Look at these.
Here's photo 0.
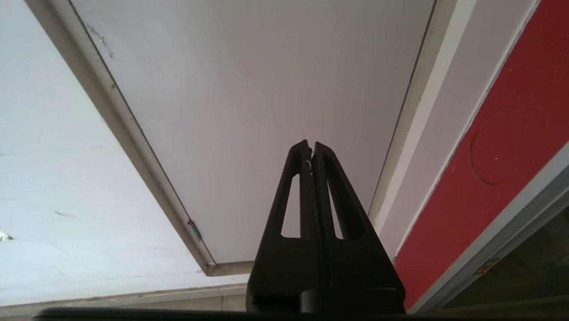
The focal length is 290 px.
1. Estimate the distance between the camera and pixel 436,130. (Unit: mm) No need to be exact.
569 millimeters.
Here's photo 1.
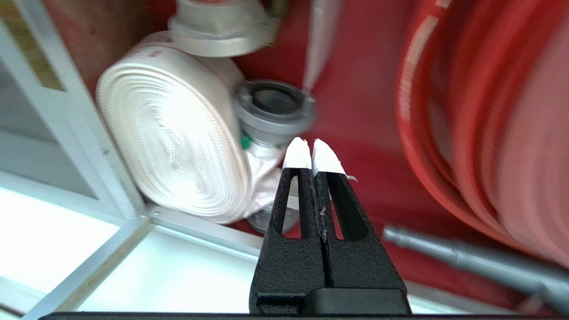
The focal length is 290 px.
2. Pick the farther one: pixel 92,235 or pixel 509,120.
Pixel 92,235.
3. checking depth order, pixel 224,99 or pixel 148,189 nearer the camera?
Pixel 224,99.
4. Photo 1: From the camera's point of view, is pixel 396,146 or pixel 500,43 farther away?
Pixel 396,146.
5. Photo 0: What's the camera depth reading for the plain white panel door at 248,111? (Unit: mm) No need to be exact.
543 millimeters.
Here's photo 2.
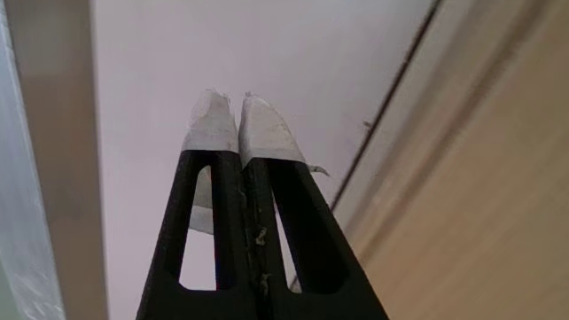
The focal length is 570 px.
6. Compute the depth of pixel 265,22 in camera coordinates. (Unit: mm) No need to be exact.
376 millimeters.
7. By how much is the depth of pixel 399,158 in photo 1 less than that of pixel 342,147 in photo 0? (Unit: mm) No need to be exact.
186 millimeters.
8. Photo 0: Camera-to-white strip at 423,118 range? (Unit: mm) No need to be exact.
561 millimeters.
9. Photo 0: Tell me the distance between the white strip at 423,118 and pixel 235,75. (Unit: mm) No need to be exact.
364 millimeters.
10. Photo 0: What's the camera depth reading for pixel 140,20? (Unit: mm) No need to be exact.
410 millimeters.
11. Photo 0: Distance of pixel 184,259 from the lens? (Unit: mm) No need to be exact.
917 millimeters.
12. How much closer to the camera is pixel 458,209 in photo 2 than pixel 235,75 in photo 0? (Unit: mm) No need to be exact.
275 millimeters.
